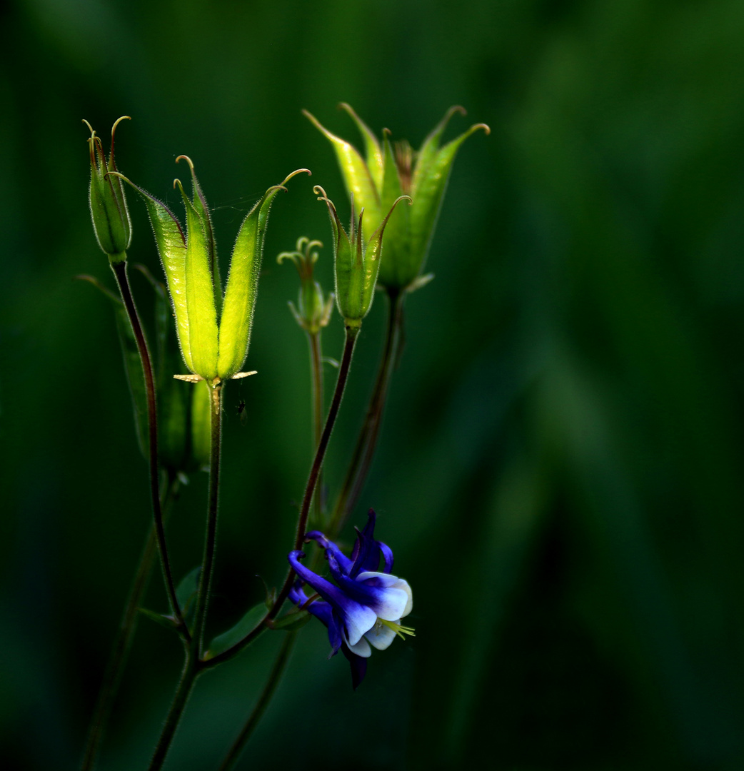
**Question:** Distance from the pod with curled tip located at (394, 183) to the unripe columbine pod located at (201, 280)?
**Answer:** Measured in 3D, the distance from the unripe columbine pod located at (201, 280) to the pod with curled tip located at (394, 183) is 1.8 in.

**Question:** Distance from the slender stalk located at (151, 435) to the point at (248, 285)?
**Answer:** Measured in 3D, the distance from the point at (248, 285) to the slender stalk located at (151, 435) is 0.9 in.

**Question:** Distance from the point at (343, 613) to the point at (228, 307)?
**Answer:** Measured in 3D, the distance from the point at (228, 307) to the point at (343, 613) is 1.7 in.

**Question:** What's the range from the camera to the unripe columbine pod located at (201, 280)?
**Answer:** Looking through the camera, the unripe columbine pod located at (201, 280) is about 5.8 in away.

**Question:** For the pod with curled tip located at (394, 183) and the slender stalk located at (151, 435), which is farther from the camera?
**Answer:** Out of the pod with curled tip located at (394, 183) and the slender stalk located at (151, 435), the one further from the camera is the pod with curled tip.

